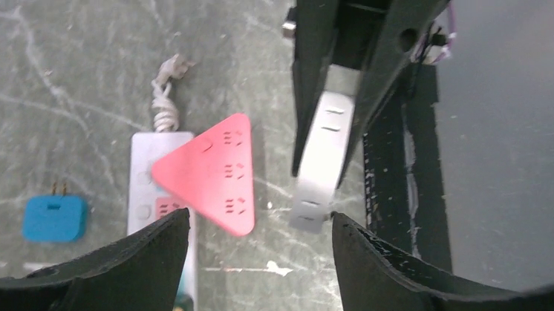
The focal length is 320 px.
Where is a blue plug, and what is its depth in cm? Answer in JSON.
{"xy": [54, 223], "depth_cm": 38.4}
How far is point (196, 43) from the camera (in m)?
0.48
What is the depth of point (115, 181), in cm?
41.9
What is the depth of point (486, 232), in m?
0.45
